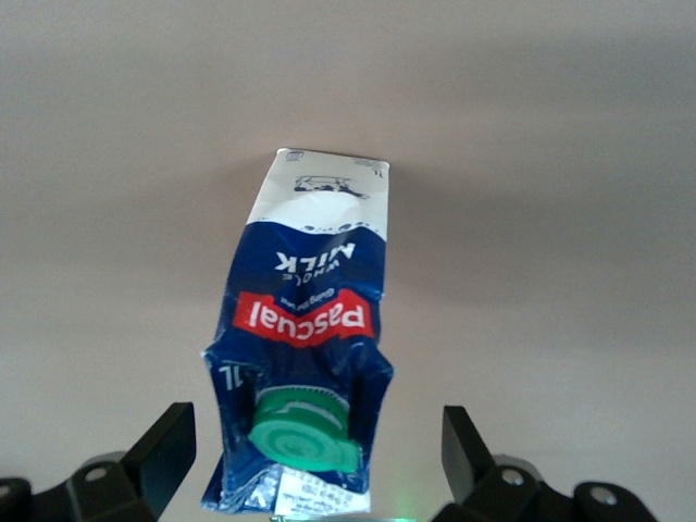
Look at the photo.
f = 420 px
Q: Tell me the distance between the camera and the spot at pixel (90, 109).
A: 26.7 cm.
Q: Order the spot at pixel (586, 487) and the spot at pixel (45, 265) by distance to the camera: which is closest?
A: The spot at pixel (586, 487).
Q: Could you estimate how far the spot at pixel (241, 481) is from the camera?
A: 14.1 cm.
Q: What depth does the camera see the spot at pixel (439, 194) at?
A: 29.0 cm.
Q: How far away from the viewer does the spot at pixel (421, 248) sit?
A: 31.5 cm.
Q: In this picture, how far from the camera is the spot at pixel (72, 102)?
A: 26.5 cm.
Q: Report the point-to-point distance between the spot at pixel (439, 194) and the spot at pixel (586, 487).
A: 21.6 cm.
